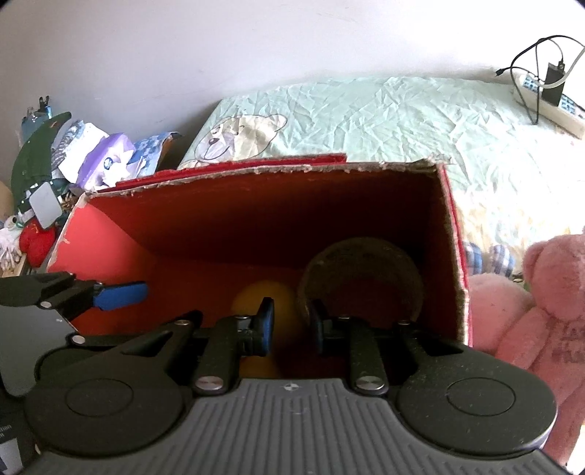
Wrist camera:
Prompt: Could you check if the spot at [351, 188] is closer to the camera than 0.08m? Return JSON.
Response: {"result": false}

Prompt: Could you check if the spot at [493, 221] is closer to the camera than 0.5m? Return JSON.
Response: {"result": true}

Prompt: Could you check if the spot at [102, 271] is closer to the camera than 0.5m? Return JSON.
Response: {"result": true}

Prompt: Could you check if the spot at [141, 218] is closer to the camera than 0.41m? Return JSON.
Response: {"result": true}

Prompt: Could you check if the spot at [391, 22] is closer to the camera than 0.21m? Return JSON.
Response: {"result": false}

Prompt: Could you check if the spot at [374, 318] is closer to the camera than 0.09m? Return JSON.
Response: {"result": false}

